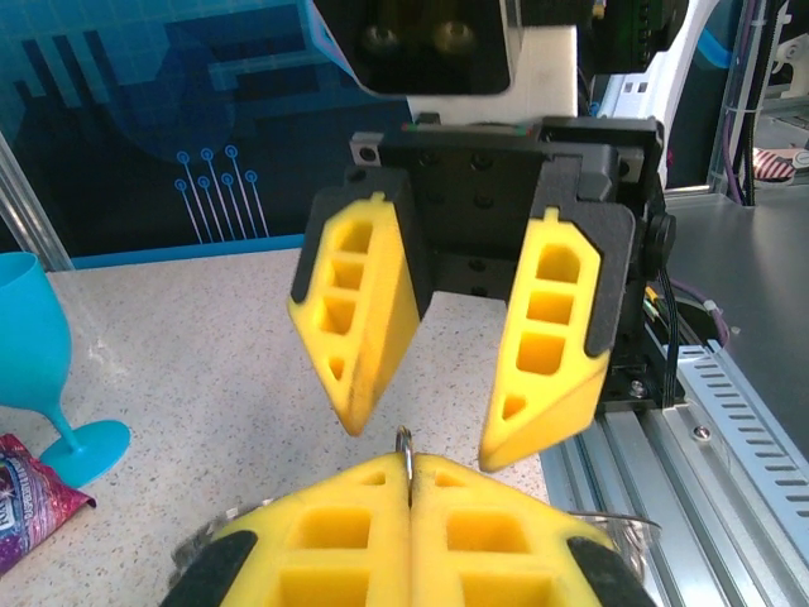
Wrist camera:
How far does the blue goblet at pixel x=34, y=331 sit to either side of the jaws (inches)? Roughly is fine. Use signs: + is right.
-10
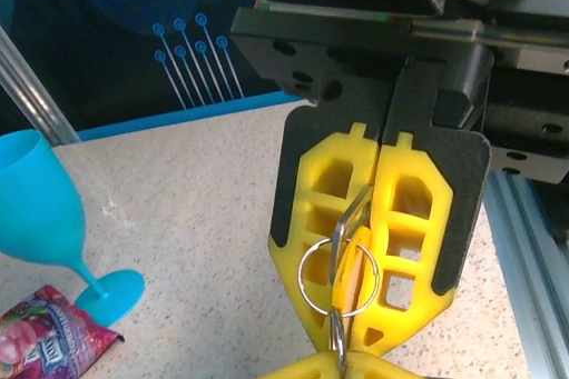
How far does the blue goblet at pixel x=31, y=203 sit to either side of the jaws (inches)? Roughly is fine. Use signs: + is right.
-9
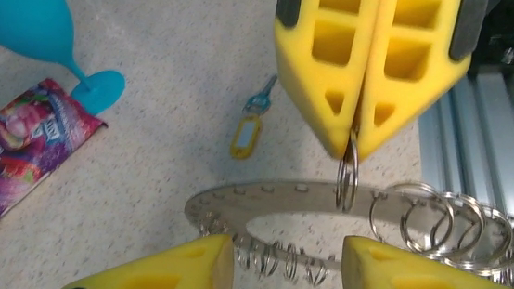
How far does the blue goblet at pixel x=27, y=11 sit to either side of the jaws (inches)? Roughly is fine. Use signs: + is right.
-9
